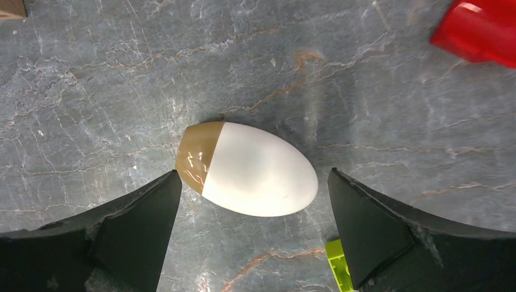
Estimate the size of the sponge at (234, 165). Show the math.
Physical size ≈ 9.9 cm
Edge pixels: (179, 147), (316, 193)
Size in pixels = √((316 - 179)² + (193 - 147)²) = 145 px
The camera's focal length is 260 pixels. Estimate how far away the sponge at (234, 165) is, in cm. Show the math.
Depth = focal length · physical size / size in pixels = 260 · 9.9 / 145 = 17.8 cm
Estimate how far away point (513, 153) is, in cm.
18.0
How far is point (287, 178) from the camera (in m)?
0.175
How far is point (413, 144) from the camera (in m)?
0.185
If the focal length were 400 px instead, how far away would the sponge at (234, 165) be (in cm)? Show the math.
Depth = focal length · physical size / size in pixels = 400 · 9.9 / 145 = 27.3 cm
